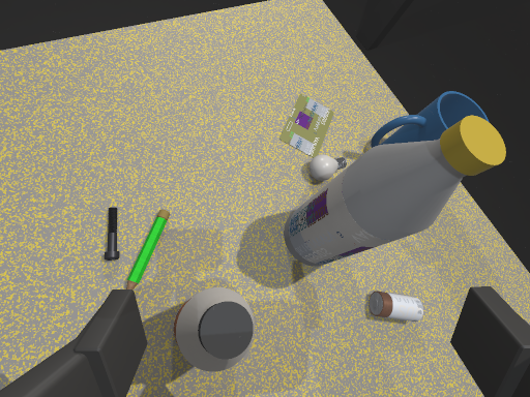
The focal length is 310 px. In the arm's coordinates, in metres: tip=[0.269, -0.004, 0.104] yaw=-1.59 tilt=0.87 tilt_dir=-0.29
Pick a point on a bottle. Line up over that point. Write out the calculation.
Bottle: at (215, 329)
Spot straight below the gripper: (240, 317)
Gap right in the image ≈ -0.014 m
Gap up in the image ≈ -0.006 m
Image right, in the arm's axes = (cos(yaw), sin(yaw)) = (cos(-1.59), sin(-1.59)) = (-0.019, -1.000)
Image up, in the arm's axes = (-sin(yaw), cos(yaw)) = (1.000, -0.019)
Move = gap right × image right + gap up × image up = -0.014 × (-0.019, -1.000) + (-0.006) × (1.000, -0.019) = (-0.006, 0.014) m
Goal = tip + move = (0.269, -0.004) + (-0.006, 0.014) = (0.263, 0.010) m
Length of the move = √((-0.006)² + 0.014²) = 0.015 m
Already lined up (within 0.02 m)? 0.015 < 0.02, so yes
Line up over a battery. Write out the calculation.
Battery: at (395, 306)
Spot straight below the gripper: (240, 317)
Gap right in the image ≈ 0.188 m
Gap up in the image ≈ 0.011 m
Image right, in the arm's axes = (cos(yaw), sin(yaw)) = (cos(-1.59), sin(-1.59)) = (-0.019, -1.000)
Image up, in the arm's axes = (-sin(yaw), cos(yaw)) = (1.000, -0.019)
Move = gap right × image right + gap up × image up = 0.188 × (-0.019, -1.000) + 0.011 × (1.000, -0.019) = (0.007, -0.188) m
Goal = tip + move = (0.269, -0.004) + (0.007, -0.188) = (0.276, -0.192) m
Length of the move = √(0.007² + (-0.188)²) = 0.188 m
Already lined up (within 0.02 m)? 0.188 ≥ 0.02, so no
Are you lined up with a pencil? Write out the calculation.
Pencil: at (147, 249)
Spot straight below the gripper: (240, 317)
Gap right in the image ≈ -0.063 m
Gap up in the image ≈ 0.059 m
Image right, in the arm's axes = (cos(yaw), sin(yaw)) = (cos(-1.59), sin(-1.59)) = (-0.019, -1.000)
Image up, in the arm's axes = (-sin(yaw), cos(yaw)) = (1.000, -0.019)
Move = gap right × image right + gap up × image up = -0.063 × (-0.019, -1.000) + 0.059 × (1.000, -0.019) = (0.060, 0.062) m
Goal = tip + move = (0.269, -0.004) + (0.060, 0.062) = (0.329, 0.058) m
Length of the move = √(0.060² + 0.062²) = 0.086 m
Lined up (within 0.02 m)? 0.086 ≥ 0.02, so no
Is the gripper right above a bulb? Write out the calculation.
Bulb: at (325, 166)
Spot straight below the gripper: (240, 317)
Gap right in the image ≈ 0.117 m
Gap up in the image ≈ 0.161 m
Image right, in the arm's axes = (cos(yaw), sin(yaw)) = (cos(-1.59), sin(-1.59)) = (-0.019, -1.000)
Image up, in the arm's axes = (-sin(yaw), cos(yaw)) = (1.000, -0.019)
Move = gap right × image right + gap up × image up = 0.117 × (-0.019, -1.000) + 0.161 × (1.000, -0.019) = (0.159, -0.120) m
Goal = tip + move = (0.269, -0.004) + (0.159, -0.120) = (0.428, -0.124) m
Length of the move = √(0.159² + (-0.120)²) = 0.199 m
Lined up (within 0.02 m)? 0.199 ≥ 0.02, so no
